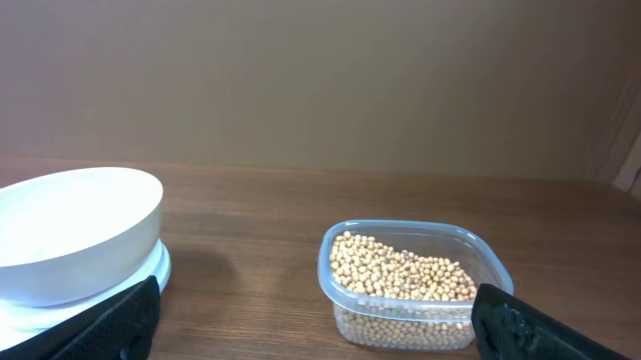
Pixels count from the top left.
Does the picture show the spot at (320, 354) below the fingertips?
Yes
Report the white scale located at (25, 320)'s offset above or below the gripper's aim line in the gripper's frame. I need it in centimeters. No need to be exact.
14 cm down
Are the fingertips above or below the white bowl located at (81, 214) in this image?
Below
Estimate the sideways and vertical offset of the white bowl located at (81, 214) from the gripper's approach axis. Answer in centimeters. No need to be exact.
27 cm to the left / 12 cm down
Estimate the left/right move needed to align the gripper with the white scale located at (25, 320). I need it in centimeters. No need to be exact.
24 cm to the left
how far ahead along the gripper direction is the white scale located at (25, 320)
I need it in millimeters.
Around 117 mm
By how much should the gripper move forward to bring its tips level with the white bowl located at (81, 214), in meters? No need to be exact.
Around 0.24 m
